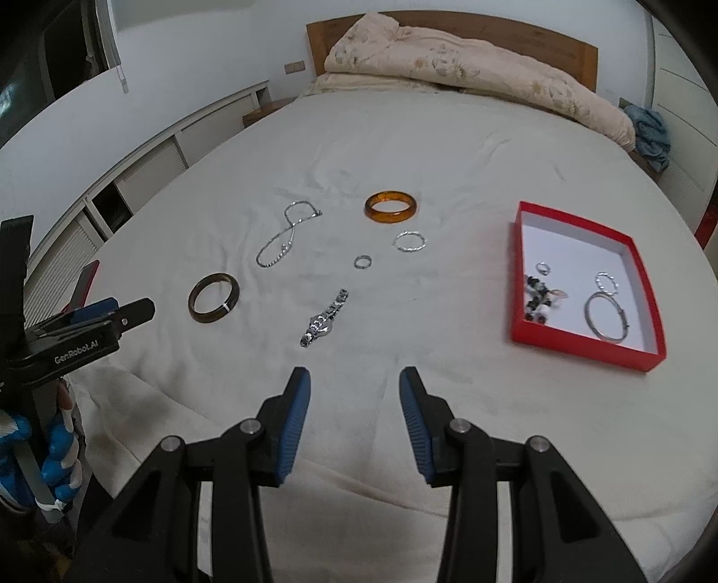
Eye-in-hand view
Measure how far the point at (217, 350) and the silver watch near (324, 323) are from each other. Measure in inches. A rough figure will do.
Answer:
about 5 in
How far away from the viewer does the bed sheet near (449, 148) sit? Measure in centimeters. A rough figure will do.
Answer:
about 51 cm
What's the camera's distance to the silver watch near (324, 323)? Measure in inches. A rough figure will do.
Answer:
about 11 in
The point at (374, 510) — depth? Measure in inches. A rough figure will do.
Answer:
about 6 in
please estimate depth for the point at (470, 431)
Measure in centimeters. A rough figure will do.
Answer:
about 7 cm
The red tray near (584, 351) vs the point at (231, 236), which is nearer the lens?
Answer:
the red tray near (584, 351)
